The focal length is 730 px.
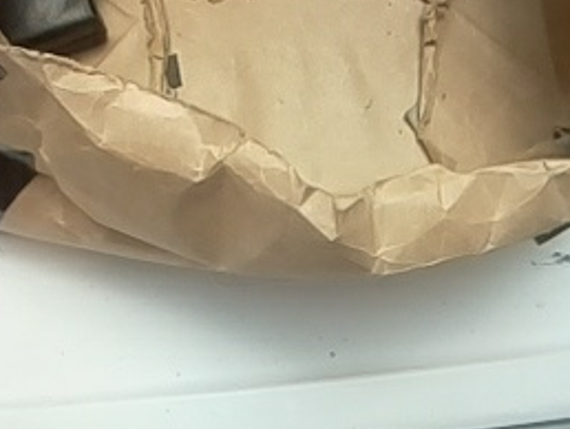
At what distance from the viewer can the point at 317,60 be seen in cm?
32.9

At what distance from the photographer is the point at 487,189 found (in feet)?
0.754

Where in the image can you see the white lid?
(275, 361)

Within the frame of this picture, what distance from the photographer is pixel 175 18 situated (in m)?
0.325

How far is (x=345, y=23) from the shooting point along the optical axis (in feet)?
1.092
